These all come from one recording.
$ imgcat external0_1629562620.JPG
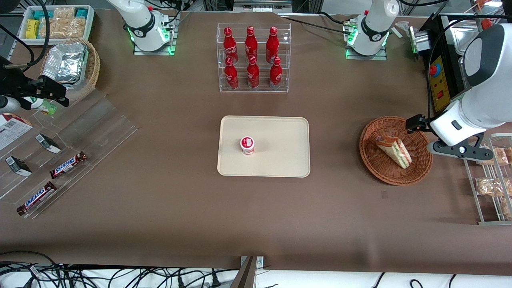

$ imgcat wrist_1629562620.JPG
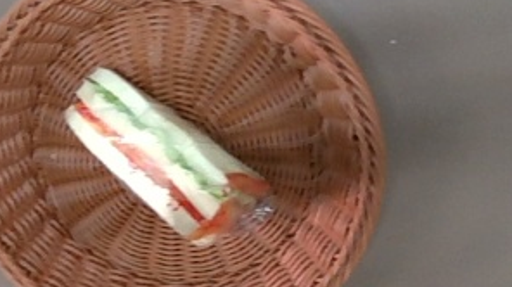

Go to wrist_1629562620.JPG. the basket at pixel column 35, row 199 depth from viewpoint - 50.3 centimeters
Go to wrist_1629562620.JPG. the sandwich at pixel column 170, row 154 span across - 6.0 centimeters
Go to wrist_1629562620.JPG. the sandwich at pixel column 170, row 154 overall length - 14.5 centimeters
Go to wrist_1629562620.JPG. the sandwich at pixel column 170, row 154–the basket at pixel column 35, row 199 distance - 13.0 centimeters
